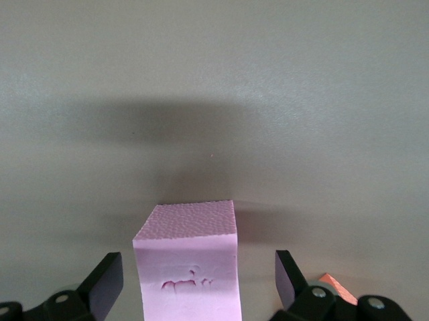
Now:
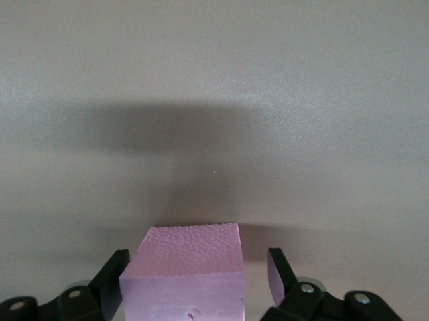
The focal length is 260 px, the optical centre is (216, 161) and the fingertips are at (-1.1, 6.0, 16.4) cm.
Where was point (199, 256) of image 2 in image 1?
[198, 224]
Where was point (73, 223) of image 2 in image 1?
[84, 206]
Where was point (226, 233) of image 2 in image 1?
[222, 208]
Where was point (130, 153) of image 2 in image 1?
[137, 140]
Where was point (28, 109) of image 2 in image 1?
[47, 101]
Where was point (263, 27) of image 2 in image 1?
[253, 26]
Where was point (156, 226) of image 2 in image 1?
[161, 204]
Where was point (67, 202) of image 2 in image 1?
[78, 187]
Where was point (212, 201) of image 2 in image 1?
[210, 181]
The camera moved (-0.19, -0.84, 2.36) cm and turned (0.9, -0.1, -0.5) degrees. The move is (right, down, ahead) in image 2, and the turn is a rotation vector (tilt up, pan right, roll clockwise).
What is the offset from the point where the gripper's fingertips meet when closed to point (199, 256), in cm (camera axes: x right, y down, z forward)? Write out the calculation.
Match in image 1: (198, 224)
Lens distortion: small
Without the rotation = (198, 224) rotated by (-0.9, 0.1, 0.5) degrees = (198, 228)
Shift in y = 228 - 256 = -28 px
Pixels from centre = 228 - 161 = 67 px
Depth = (focal length * move down - pixels from centre * move ahead) / shift = (260 * (-0.84) - 67 * 2.36) / (-28) = (-218.4 - 158.12) / (-28) = -376.52 / (-28) = 13.4 cm
Right of the camera = (x - centre x) * depth / focal length = (199 - 216) * 13.4 / 260 = -0.9 cm
Down from the camera = (y - centre y) * depth / focal length = (256 - 161) * 13.4 / 260 = 4.9 cm
Offset = (right, down, depth) - fingertips = (-0.9, 4.9, 13.4) - (-1.1, 6.0, 16.4) = (0.2, -1.1, -3.0) cm
Between the fingers? maybe
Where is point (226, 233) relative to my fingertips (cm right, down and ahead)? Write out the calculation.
Match in image 1: (222, 208)
Lens distortion: small
Without the rotation = (222, 208) rotated by (-0.9, 0.1, 0.5) degrees = (222, 212)
Shift in y = 212 - 233 = -21 px
Pixels from centre = 212 - 161 = 51 px
Depth = (focal length * move down - pixels from centre * move ahead) / shift = (260 * (-0.84) - 51 * 2.36) / (-21) = (-218.4 - 120.36) / (-21) = -338.76 / (-21) = 16.1 cm
Right of the camera = (x - centre x) * depth / focal length = (226 - 216) * 16.1 / 260 = 0.6 cm
Down from the camera = (y - centre y) * depth / focal length = (233 - 161) * 16.1 / 260 = 4.5 cm
Offset = (right, down, depth) - fingertips = (0.6, 4.5, 16.1) - (-1.1, 6.0, 16.4) = (1.7, -1.5, -0.3) cm
Between the fingers? maybe
